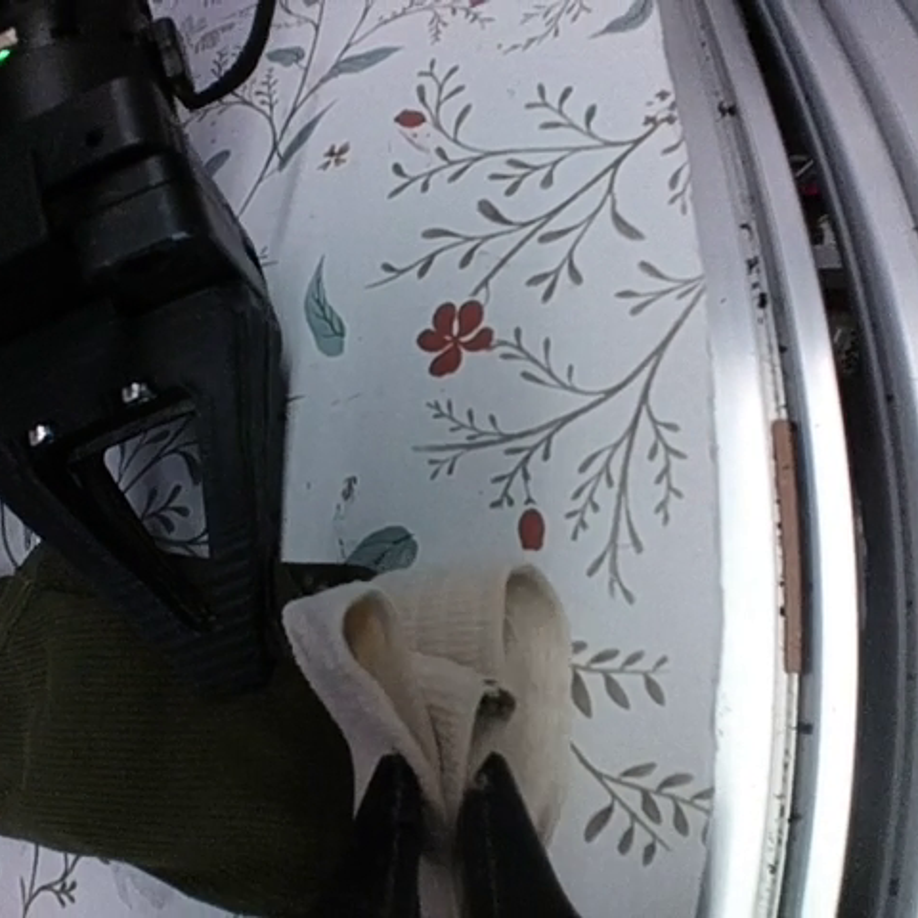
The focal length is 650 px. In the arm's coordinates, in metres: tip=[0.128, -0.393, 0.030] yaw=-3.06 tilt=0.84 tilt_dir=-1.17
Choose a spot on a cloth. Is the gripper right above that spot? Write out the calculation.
Cloth: at (438, 668)
Where the gripper would land: (442, 780)
Gap right in the picture ≈ 0.001 m
Gap up in the picture ≈ 0.018 m
Picture right, in the arm's axes = (cos(yaw), sin(yaw)) = (cos(-3.06), sin(-3.06)) = (-0.997, -0.082)
Picture up, in the arm's axes = (-sin(yaw), cos(yaw)) = (0.082, -0.997)
Move = gap right · picture right + gap up · picture up = 0.001 · (-0.997, -0.082) + 0.018 · (0.082, -0.997) = (0.000, -0.018) m
New position = tip + move = (0.128, -0.393) + (0.000, -0.018) = (0.128, -0.411) m
Distance to move = √(0.000² + (-0.018)²) = 0.018 m
Lined up (within 0.02 m)? 0.018 < 0.02, so yes
